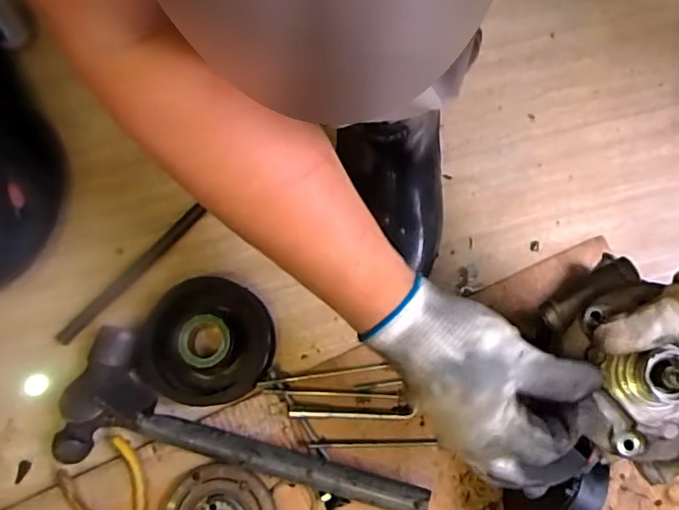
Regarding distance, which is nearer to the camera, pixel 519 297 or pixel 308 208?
pixel 308 208

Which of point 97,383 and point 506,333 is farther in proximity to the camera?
point 97,383

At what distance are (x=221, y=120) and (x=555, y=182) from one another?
0.355 metres

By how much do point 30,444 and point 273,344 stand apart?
238 millimetres

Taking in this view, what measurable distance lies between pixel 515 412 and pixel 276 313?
0.282 m

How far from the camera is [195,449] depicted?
0.494m

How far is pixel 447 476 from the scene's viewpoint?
489mm

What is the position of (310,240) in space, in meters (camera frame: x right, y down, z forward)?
(-0.015, -0.008, 0.329)

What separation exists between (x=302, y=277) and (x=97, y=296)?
31.5cm

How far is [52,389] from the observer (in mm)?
552

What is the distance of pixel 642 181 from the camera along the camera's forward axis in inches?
20.76

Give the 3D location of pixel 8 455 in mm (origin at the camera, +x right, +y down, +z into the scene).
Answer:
(-300, 183, 545)

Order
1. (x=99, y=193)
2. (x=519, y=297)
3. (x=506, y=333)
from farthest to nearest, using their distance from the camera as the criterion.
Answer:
(x=99, y=193) → (x=519, y=297) → (x=506, y=333)

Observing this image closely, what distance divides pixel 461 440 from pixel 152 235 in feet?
1.309

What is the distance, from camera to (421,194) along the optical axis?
499 mm

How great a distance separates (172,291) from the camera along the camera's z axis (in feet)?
1.830

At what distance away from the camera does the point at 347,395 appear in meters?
0.510

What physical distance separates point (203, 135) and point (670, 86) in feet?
1.551

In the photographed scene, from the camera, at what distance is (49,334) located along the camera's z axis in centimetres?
56.7

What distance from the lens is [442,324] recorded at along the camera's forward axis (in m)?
0.332

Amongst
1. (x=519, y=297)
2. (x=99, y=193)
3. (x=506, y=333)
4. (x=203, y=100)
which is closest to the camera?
(x=203, y=100)

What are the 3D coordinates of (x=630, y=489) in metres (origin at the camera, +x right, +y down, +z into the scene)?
(0.253, 0.203, 0.471)

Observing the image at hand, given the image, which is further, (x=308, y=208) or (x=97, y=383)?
(x=97, y=383)
